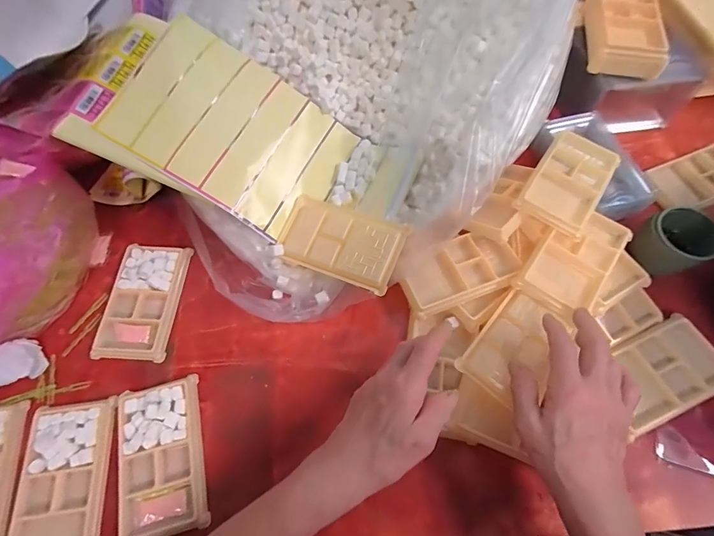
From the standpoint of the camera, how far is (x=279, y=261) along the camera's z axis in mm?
426

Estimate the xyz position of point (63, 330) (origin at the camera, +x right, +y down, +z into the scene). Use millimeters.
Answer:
(-335, 72, 426)

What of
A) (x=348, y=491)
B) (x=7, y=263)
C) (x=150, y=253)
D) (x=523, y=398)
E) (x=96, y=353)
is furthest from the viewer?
(x=150, y=253)

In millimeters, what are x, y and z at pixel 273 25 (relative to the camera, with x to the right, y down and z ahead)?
(-100, -292, 448)

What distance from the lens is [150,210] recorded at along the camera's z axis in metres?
0.498

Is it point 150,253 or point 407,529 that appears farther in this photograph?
point 150,253

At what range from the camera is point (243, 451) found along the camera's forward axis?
36.8cm

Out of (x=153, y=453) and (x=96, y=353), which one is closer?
(x=153, y=453)

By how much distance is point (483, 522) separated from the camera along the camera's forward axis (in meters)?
0.343

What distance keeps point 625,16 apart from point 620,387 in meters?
0.467

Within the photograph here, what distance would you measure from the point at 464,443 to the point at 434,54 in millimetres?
424

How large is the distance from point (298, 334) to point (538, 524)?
0.293 metres

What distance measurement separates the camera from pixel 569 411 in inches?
11.07

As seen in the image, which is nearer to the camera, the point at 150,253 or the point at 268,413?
the point at 268,413

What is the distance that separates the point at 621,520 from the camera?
267mm

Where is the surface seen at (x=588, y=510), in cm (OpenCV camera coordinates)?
(16.4, 17.1, 26.4)

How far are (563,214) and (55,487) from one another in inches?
23.17

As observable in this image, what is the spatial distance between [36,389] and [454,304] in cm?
45.5

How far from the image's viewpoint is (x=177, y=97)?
1.321ft

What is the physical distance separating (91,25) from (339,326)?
50.9 centimetres

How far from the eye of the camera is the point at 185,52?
41.4 cm

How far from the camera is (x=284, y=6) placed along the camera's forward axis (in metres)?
0.447

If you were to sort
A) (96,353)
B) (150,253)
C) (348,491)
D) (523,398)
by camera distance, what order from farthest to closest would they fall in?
(150,253), (96,353), (523,398), (348,491)
